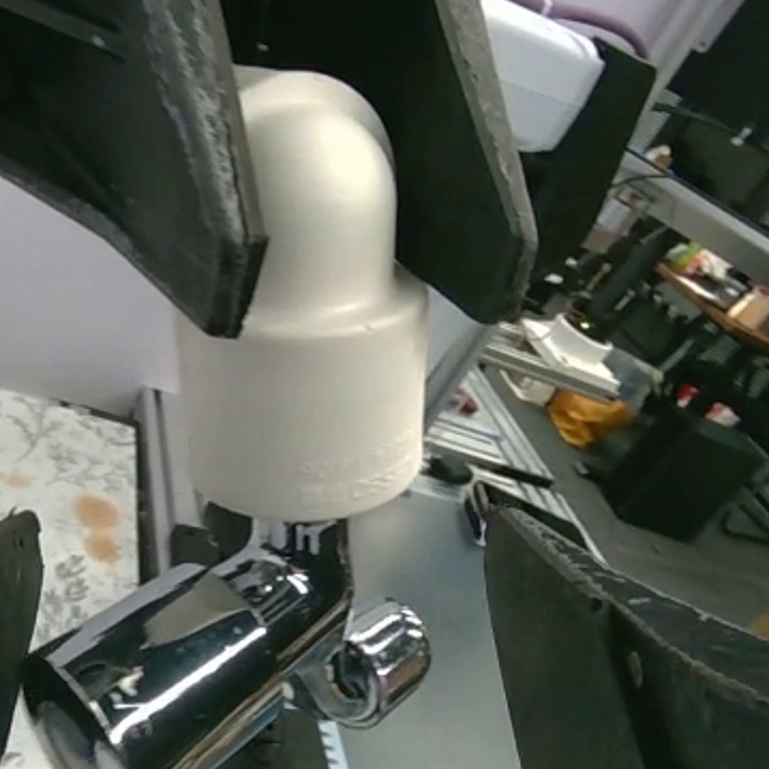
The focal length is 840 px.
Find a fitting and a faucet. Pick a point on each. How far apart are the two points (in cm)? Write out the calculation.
Fitting: pixel (303, 333), depth ≈ 10.2 cm
Faucet: pixel (198, 686), depth ≈ 10.4 cm
Difference across the image ≈ 4.6 cm
Depth difference = 10.4 − 10.2 = 0.2 cm
Straight-line distance = √(difference across the image² + depth difference²) = √(4.6² + 0.2²) = 4.6 cm
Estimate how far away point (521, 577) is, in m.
0.12
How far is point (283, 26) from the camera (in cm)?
14.6
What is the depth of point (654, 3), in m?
0.68
